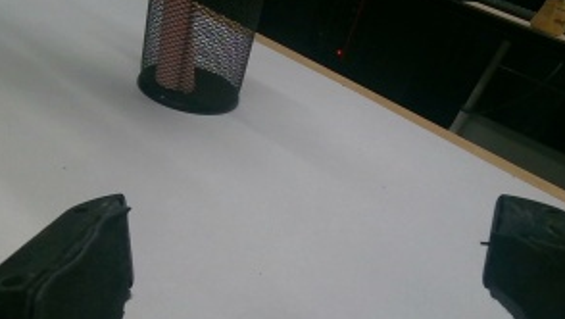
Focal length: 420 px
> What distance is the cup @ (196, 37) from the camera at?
~29.3 cm
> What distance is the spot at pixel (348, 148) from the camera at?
~34.9 cm
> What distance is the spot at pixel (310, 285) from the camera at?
~20.2 cm
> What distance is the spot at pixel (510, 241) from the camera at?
~8.7 cm
